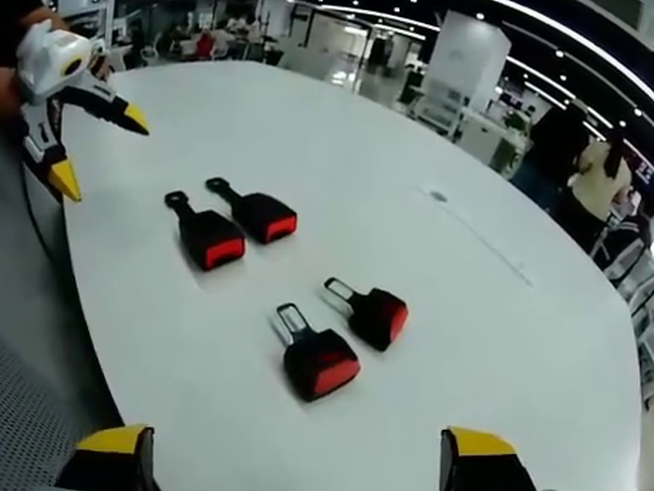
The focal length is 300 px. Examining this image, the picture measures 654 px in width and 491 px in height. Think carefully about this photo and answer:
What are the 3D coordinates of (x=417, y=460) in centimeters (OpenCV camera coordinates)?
(8.5, 17.7, 20.3)

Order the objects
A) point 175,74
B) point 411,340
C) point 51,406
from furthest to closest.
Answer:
point 175,74, point 411,340, point 51,406

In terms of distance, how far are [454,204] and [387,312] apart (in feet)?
1.362

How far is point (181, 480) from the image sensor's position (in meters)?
0.144

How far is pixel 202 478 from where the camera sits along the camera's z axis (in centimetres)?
15.1

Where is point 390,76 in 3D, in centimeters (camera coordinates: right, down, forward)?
(116.2, -292.9, 457.1)

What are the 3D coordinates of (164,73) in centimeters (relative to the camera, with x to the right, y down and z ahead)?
(-69.1, -81.9, 107.2)

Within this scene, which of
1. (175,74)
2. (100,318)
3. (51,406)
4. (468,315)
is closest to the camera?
(51,406)

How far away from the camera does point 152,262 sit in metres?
0.283

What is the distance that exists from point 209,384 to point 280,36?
556.1cm

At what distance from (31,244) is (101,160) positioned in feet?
0.739

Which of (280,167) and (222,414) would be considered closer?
(222,414)

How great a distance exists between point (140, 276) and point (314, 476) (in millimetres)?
249

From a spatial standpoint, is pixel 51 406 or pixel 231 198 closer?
pixel 51 406

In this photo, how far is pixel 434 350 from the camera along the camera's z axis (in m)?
0.299

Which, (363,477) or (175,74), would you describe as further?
(175,74)

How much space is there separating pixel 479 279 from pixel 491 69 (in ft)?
14.046

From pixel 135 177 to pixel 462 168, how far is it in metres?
0.839

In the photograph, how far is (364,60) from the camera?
451.3cm

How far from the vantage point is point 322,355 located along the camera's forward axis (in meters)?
0.226

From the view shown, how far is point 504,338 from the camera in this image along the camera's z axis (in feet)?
1.136

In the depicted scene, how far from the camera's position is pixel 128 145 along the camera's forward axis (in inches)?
18.51

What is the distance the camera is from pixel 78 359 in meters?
0.185
